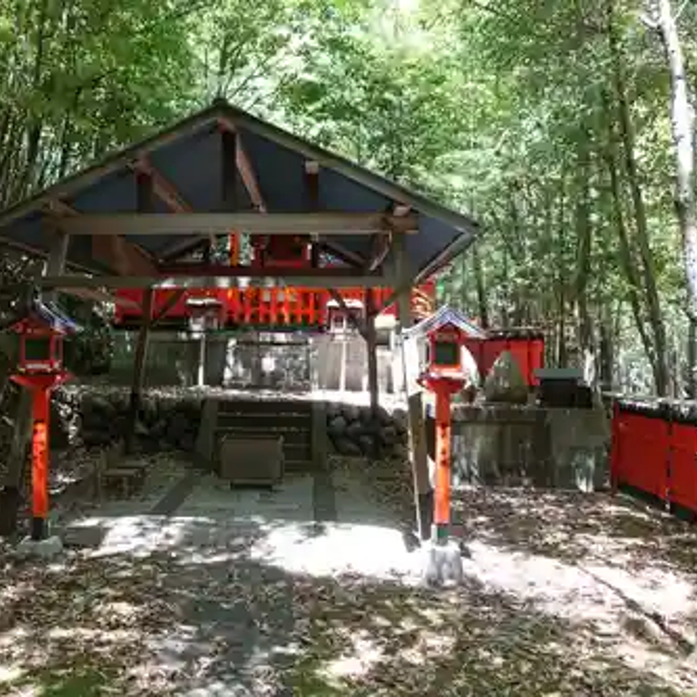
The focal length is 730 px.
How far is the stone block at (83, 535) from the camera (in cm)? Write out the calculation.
Endpoints: (64, 533), (106, 533)
True size ≈ 38.2 cm
Size in the image = 106 − 64 = 42 px
Depth = focal length × true size / size in the image = 730 × 38.2 / 42 = 664.0 cm
